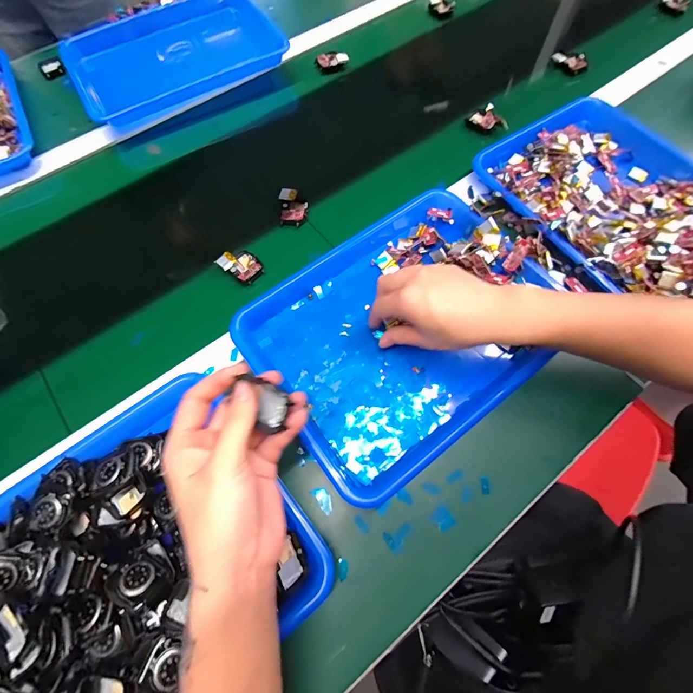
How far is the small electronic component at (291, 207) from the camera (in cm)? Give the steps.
Edges: (294, 188), (294, 226)
Physical span ≈ 5.1 cm
Span in pixels = 226 - 188 = 38 px
Focal length ≈ 360 px
Distance = focal length × physical span / span in pixels = 360 × 5.1 / 38 = 48.3 cm
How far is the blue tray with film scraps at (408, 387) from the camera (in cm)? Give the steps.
Edges: (249, 366), (475, 211)
Physical span ≈ 30.6 cm
Span in pixels = √((475 - 249)² + (366 - 211)²) = 274 px
Distance = focal length × physical span / span in pixels = 360 × 30.6 / 274 = 40.2 cm
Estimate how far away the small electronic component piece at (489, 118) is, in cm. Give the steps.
Edges: (465, 124), (494, 106)
Physical span ≈ 5.3 cm
Span in pixels = √((494 - 465)² + (124 - 106)²) = 34 px
Distance = focal length × physical span / span in pixels = 360 × 5.3 / 34 = 56.1 cm
